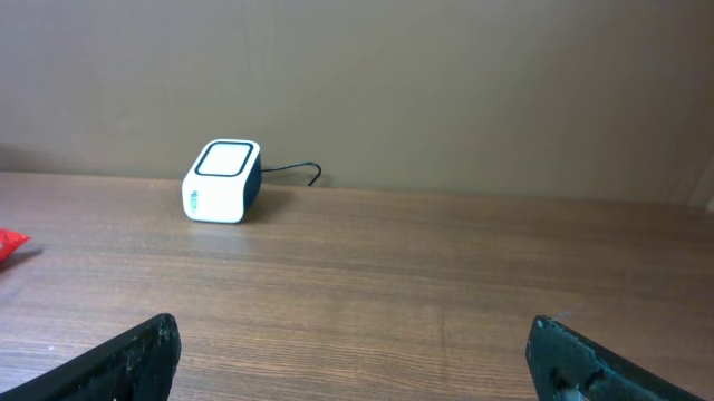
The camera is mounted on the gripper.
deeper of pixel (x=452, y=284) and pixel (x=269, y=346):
Pixel (x=452, y=284)
